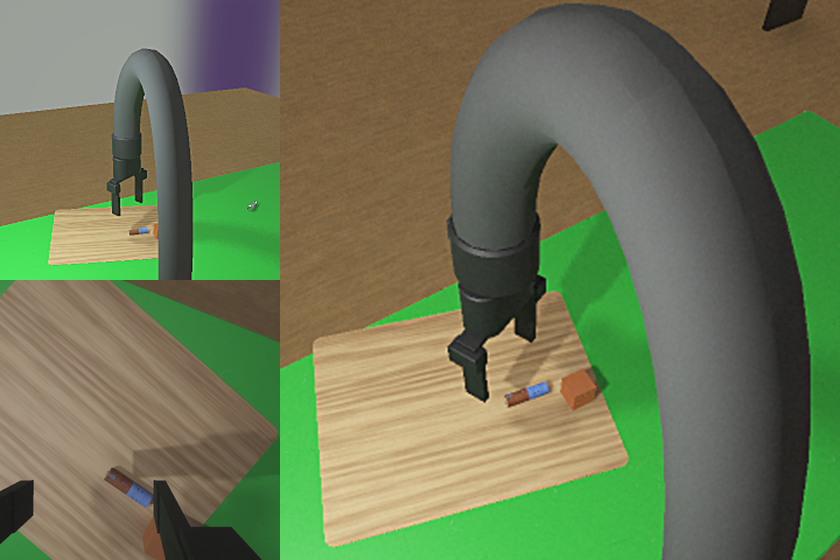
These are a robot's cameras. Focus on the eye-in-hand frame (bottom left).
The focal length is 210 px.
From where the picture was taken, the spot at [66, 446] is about 216mm away.
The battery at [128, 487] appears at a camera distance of 205mm.
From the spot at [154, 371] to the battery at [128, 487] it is 121mm.
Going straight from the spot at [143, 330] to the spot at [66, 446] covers 145mm.
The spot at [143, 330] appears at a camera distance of 221mm.
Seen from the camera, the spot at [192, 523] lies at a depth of 223mm.
